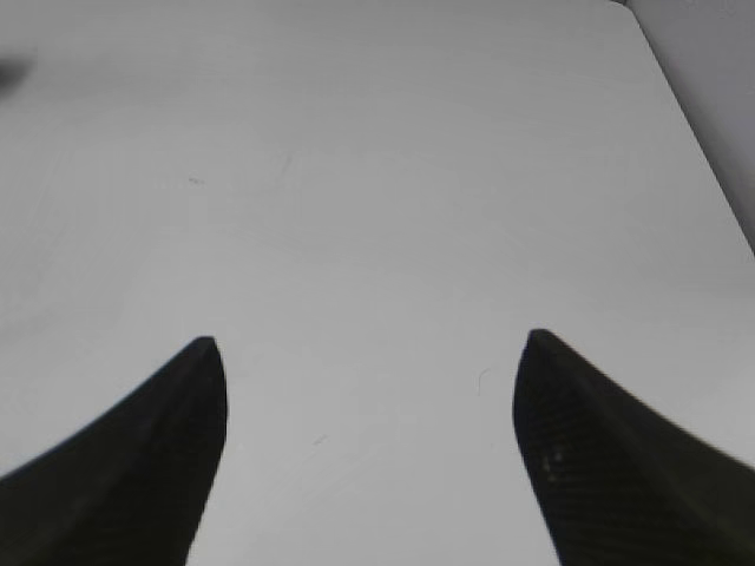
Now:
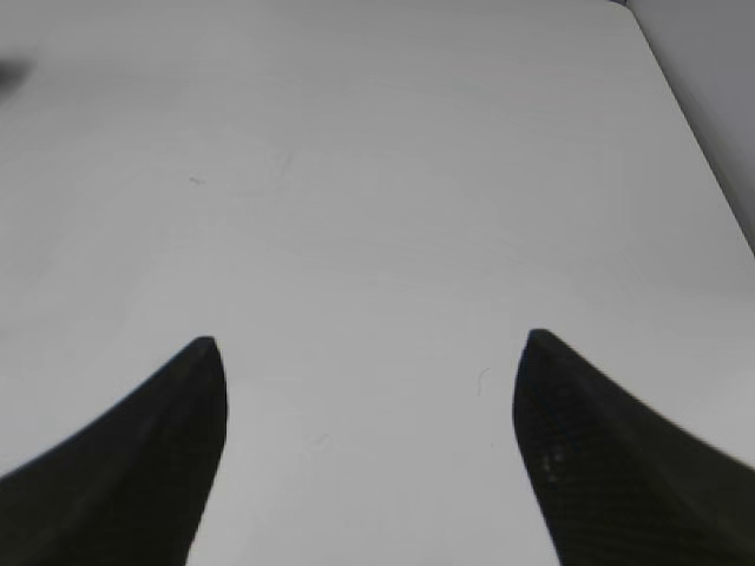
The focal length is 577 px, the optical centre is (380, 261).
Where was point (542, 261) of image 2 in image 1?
[541, 260]
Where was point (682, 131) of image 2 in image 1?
[682, 130]
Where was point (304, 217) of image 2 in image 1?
[304, 217]
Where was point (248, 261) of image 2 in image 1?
[248, 261]
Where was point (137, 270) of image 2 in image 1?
[137, 271]
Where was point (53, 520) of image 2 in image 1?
on the gripper
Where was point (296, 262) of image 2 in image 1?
[296, 262]
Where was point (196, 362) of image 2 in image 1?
on the gripper
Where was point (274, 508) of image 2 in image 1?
[274, 509]
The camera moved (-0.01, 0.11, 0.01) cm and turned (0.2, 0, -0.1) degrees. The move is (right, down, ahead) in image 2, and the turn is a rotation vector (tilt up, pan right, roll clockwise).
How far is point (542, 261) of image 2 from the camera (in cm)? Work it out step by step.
Same point in image 1: (541, 260)
Lens distortion: small
Without the rotation = (541, 260) rotated by (-0.2, 0, 0.1) degrees = (541, 262)
Shift in x = 541 - 542 = -1 px, too small to triangulate
Depth ≈ 39.8 cm
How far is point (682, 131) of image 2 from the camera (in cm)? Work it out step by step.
Same point in image 1: (682, 130)
Lens distortion: small
Without the rotation = (682, 130) rotated by (-0.2, 0, 0.1) degrees = (682, 133)
Shift in y = 133 - 131 = 2 px, too small to triangulate
Depth ≈ 48.1 cm
